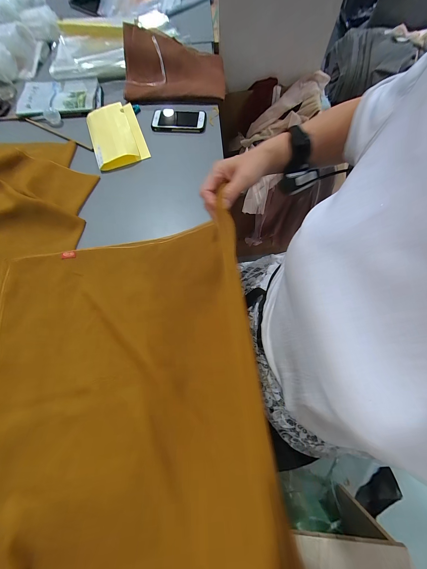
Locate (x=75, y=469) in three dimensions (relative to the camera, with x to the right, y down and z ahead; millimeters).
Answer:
(-211, 285, 337)

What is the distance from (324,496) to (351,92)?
1853mm

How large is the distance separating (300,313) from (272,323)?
0.251 feet

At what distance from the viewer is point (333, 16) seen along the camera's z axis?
68.8 cm

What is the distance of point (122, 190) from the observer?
577mm

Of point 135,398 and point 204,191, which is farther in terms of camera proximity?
point 135,398

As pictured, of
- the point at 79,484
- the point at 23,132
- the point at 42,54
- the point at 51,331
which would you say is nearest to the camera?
the point at 79,484

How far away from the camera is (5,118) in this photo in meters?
0.56

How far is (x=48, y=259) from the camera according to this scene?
44.8 cm

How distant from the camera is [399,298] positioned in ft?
0.54

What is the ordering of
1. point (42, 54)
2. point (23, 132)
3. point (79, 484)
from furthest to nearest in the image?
point (42, 54) → point (23, 132) → point (79, 484)

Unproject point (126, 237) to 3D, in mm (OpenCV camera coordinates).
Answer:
(-271, -147, 683)

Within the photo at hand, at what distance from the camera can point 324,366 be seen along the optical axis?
219 mm

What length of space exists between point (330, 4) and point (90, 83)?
0.73 metres

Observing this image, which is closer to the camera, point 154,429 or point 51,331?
point 154,429

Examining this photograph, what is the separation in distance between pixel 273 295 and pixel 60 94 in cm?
77.0

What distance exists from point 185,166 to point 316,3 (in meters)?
0.57

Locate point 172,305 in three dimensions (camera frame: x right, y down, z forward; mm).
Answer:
(-76, 39, 413)

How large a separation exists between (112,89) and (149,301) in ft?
1.99

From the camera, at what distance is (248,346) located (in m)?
0.39

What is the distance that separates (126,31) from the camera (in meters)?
0.51

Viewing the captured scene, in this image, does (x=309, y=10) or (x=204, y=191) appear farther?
(x=309, y=10)

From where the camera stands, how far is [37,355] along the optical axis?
15.07 inches
